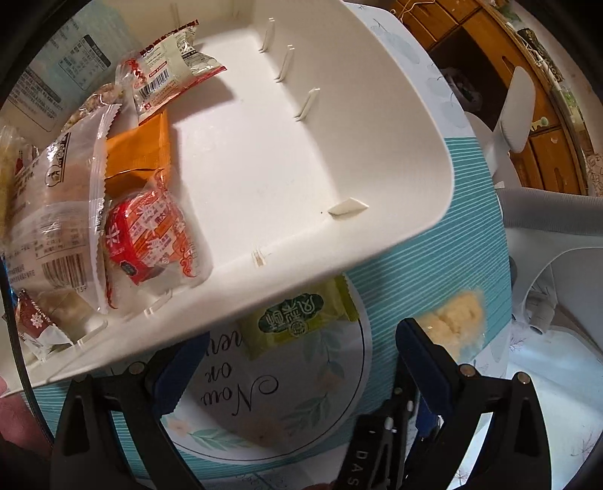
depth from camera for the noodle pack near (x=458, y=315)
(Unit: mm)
The noodle pack near (x=458, y=315) sits about 140 mm away.
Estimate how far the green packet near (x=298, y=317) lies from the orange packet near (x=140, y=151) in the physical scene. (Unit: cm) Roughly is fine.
About 14 cm.
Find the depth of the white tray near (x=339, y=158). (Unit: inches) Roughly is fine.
Depth: 5 in.
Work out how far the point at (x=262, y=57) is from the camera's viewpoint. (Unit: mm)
It's roughly 128 mm from the lens.
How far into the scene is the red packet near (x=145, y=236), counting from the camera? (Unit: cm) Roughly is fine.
Close to 9 cm.
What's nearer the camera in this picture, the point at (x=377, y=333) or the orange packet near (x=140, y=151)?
The closer one is the orange packet near (x=140, y=151).
